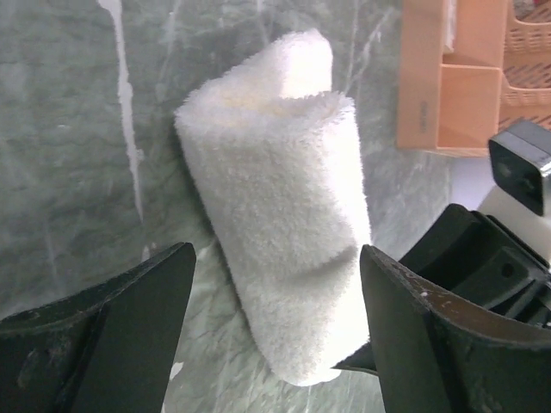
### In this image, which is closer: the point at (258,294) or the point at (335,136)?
point at (335,136)

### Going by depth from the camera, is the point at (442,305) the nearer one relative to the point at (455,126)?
yes

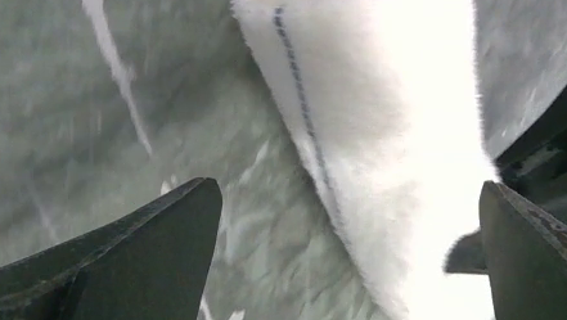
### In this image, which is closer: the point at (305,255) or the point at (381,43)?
point at (381,43)

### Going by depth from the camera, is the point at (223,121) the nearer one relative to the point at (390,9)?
no

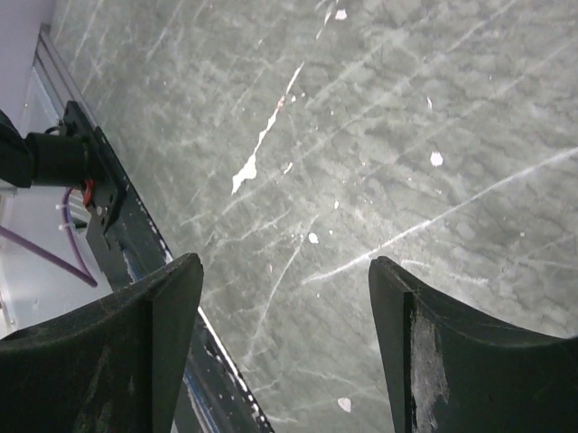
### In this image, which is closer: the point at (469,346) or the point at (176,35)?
point at (469,346)

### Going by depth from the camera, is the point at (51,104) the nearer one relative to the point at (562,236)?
no

